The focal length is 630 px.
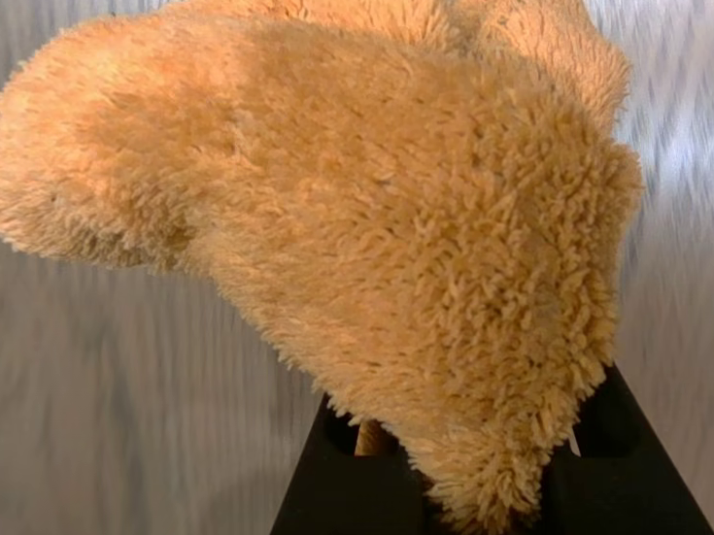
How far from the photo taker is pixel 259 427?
25.4 cm

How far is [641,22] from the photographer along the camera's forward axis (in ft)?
0.606

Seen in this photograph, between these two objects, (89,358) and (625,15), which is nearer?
(625,15)

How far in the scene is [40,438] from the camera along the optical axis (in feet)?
0.903

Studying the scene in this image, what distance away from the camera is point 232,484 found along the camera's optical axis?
26.5 cm

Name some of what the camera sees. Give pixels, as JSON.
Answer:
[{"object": "orange fuzzy cloth", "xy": [369, 204]}]

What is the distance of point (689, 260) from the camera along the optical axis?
0.663ft

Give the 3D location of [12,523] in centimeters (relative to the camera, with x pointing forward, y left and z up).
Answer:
(29.3, 15.6, -11.6)

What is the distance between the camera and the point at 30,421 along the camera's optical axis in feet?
0.897

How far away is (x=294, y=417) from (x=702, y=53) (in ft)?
0.629

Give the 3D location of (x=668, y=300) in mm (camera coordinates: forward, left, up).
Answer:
(207, -108, -11)

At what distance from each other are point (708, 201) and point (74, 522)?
0.953 feet

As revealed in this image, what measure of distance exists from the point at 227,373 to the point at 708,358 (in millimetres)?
179

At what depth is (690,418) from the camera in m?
0.218

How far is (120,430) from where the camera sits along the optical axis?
0.877 feet

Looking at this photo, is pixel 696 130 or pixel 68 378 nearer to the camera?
pixel 696 130

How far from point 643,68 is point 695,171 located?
3.7 centimetres
